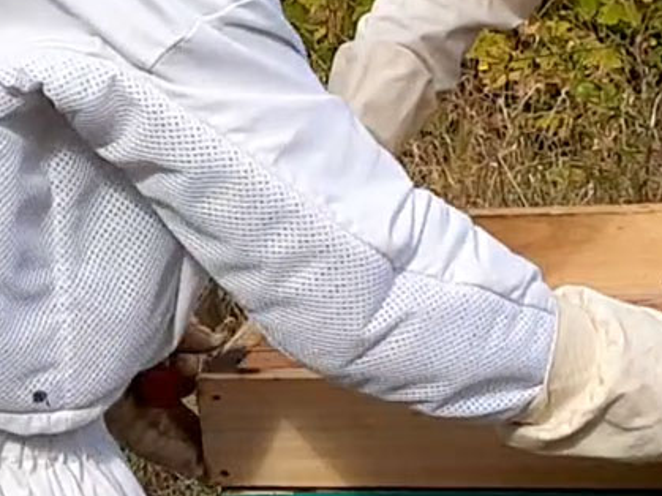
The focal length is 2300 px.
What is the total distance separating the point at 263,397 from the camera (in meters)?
2.05

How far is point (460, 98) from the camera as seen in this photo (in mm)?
5397

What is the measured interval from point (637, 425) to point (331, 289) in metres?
0.32

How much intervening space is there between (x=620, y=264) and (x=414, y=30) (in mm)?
409

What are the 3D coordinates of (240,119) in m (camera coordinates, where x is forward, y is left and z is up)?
(1.58, 0.06, 0.09)

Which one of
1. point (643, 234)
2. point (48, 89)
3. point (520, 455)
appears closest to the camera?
point (48, 89)

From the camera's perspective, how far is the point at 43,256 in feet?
5.53

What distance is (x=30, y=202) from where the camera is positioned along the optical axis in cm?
165

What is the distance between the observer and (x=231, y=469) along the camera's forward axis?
2.10m

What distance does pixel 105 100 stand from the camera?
1.55m

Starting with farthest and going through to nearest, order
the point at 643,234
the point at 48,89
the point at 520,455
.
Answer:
the point at 643,234, the point at 520,455, the point at 48,89

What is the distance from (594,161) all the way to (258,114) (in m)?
3.32

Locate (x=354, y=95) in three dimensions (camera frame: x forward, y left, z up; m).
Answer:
(2.71, -0.03, 0.18)

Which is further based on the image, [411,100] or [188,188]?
[411,100]

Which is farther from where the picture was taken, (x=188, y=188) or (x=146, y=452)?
(x=146, y=452)

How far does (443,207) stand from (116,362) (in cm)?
28

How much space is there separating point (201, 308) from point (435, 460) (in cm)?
69

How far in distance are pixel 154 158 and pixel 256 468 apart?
58cm

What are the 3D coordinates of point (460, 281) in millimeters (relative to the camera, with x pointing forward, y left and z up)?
(1679, -95, -25)

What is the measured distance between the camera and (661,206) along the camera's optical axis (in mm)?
2524

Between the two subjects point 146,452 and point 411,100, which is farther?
point 411,100

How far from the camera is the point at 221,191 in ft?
5.21

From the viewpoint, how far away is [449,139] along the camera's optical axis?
5067 mm
